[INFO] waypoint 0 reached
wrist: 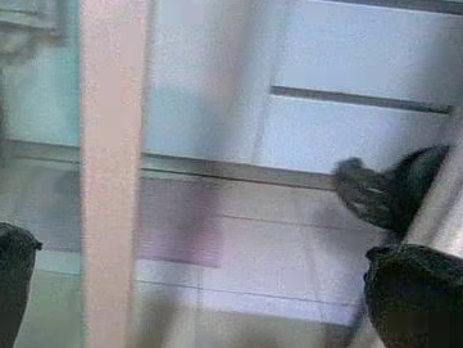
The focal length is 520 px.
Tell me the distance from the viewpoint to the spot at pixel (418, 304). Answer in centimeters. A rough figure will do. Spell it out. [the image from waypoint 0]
nine centimetres
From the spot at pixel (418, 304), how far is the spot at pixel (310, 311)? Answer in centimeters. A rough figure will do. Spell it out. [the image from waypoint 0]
ninety-two centimetres
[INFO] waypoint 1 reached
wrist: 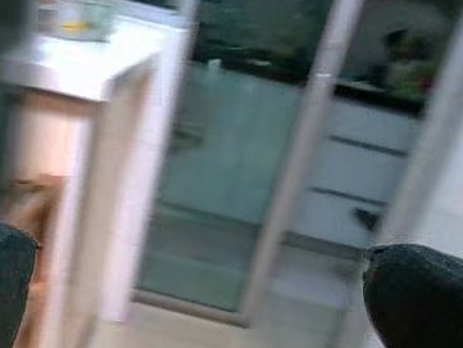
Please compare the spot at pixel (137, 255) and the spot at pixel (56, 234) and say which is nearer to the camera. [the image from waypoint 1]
the spot at pixel (56, 234)
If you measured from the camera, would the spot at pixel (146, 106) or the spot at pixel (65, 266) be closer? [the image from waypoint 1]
the spot at pixel (65, 266)
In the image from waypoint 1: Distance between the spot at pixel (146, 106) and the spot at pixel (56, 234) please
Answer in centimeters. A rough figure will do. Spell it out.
forty-nine centimetres
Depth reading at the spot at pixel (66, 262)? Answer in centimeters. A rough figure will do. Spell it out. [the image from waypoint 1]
eighty-one centimetres
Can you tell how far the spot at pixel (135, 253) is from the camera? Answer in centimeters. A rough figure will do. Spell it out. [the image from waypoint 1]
one hundred twenty-eight centimetres
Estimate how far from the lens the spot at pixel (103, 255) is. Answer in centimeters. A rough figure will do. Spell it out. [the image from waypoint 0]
fifty centimetres
